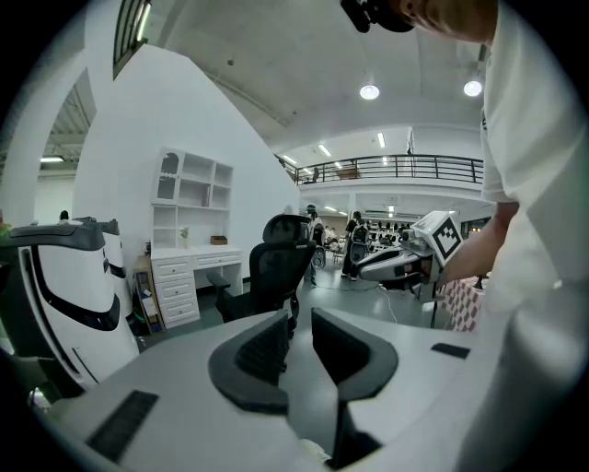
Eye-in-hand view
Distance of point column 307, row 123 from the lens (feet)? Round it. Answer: 17 ft
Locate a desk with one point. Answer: column 179, row 273
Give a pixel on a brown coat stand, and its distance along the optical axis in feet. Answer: I don't see a brown coat stand.
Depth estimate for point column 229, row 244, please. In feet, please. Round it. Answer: 7 ft
